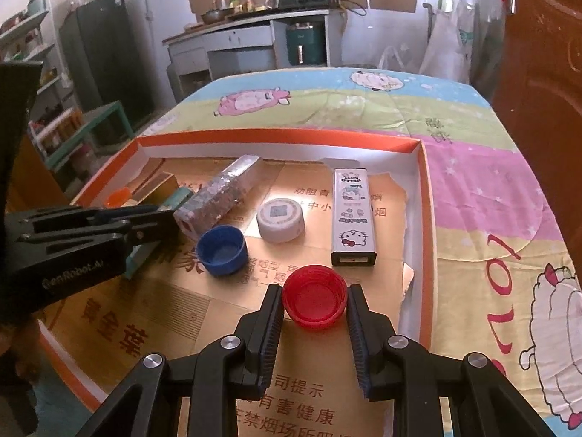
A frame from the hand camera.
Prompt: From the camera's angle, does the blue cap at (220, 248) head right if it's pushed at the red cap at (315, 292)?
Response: yes

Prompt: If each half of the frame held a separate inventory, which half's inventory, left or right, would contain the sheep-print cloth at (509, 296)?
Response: right

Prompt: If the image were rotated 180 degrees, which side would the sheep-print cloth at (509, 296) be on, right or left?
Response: left

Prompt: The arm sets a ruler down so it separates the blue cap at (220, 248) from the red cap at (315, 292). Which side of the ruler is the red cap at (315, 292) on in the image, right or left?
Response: right

